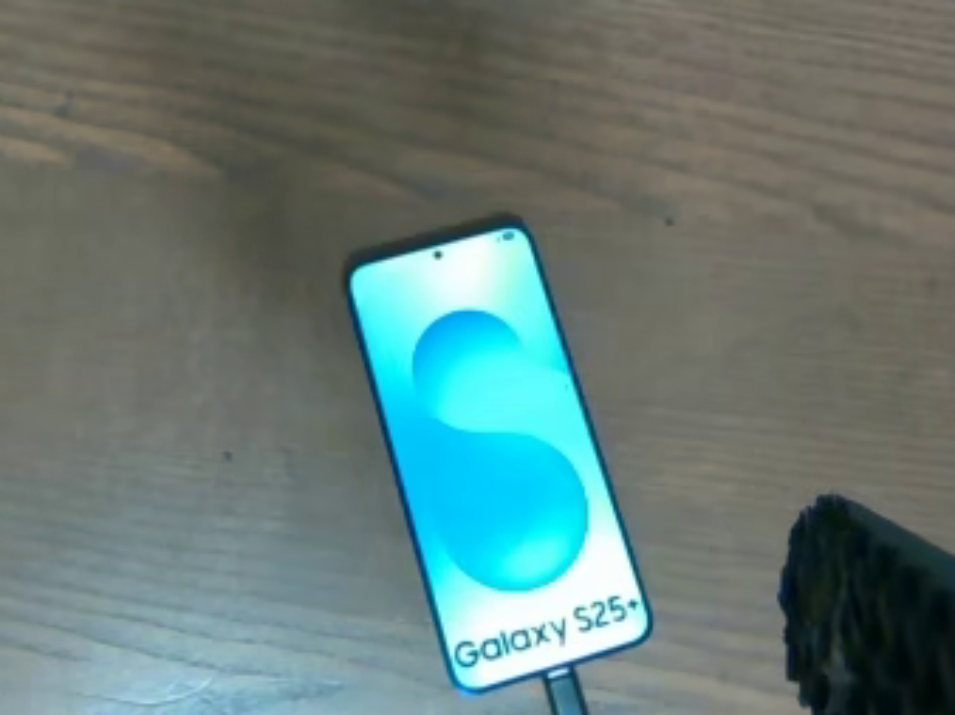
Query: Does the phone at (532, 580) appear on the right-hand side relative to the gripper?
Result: yes
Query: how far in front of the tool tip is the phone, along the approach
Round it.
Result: Looking down the gripper's axis, the fingertips are behind the phone by 17 centimeters.
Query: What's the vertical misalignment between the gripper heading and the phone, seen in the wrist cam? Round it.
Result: From the hand camera's perspective, the phone is offset from the gripper centerline by 18 centimeters down.
